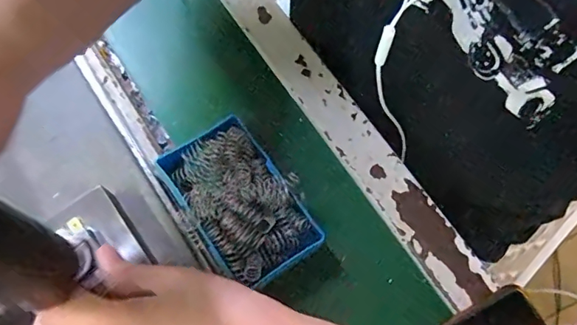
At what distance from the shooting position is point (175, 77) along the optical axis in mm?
382

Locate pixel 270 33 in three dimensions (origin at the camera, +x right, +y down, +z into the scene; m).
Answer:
(-0.015, -0.110, 0.398)

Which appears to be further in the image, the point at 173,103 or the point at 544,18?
the point at 173,103

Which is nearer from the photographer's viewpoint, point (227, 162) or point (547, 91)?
point (547, 91)

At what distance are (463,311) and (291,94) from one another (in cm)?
20.6

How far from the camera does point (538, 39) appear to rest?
0.239m

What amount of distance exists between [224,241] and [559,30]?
0.226 meters

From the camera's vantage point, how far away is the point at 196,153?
1.092ft

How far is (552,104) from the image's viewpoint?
25.8cm

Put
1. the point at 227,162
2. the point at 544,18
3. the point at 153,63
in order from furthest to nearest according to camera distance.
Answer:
the point at 153,63 → the point at 227,162 → the point at 544,18

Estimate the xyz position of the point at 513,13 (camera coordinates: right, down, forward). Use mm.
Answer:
(116, -77, 240)

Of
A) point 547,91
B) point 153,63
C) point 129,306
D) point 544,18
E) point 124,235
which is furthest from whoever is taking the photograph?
point 153,63

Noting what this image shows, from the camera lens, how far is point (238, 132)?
13.52 inches

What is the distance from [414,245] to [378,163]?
0.068 m

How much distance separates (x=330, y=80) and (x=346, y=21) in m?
0.048

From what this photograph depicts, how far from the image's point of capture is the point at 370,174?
1.184ft

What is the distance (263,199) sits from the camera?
0.319 meters

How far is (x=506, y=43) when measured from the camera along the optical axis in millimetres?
255

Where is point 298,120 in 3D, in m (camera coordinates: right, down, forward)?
(0.008, -0.035, 0.382)

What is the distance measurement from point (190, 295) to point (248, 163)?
0.449 feet

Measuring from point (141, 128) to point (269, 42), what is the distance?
12.8cm

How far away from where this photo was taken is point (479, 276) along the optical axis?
0.337 m

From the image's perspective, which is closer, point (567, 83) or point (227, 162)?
point (567, 83)
